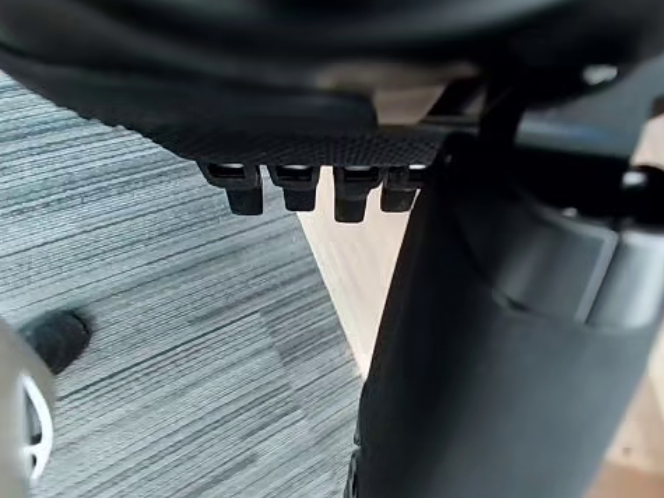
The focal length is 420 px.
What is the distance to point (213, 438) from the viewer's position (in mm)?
569

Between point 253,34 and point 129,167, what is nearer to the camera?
point 253,34

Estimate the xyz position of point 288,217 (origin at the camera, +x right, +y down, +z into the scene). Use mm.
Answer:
(-68, -49, 665)

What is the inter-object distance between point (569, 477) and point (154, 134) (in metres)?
0.075

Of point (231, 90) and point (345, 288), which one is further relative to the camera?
point (345, 288)

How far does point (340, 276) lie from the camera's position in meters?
0.648

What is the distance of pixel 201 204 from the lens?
24.06 inches

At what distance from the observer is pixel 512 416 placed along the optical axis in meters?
0.046

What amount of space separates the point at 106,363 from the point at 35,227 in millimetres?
189

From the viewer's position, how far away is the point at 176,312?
1.888ft

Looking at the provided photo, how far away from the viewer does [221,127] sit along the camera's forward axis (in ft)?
0.205

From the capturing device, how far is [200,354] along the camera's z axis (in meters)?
0.580

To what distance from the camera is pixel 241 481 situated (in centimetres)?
57.5

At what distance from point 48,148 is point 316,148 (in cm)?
59.3

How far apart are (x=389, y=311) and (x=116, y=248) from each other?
578 millimetres

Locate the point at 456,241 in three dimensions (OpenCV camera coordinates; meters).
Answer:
(0.014, -0.001, 0.046)

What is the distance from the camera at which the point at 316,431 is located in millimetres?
631

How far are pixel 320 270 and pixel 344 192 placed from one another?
21.24 inches

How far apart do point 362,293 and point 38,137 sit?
47.2cm

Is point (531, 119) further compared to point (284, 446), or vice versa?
point (284, 446)

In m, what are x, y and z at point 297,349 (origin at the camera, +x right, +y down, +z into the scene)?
(-0.054, 0.155, 0.639)
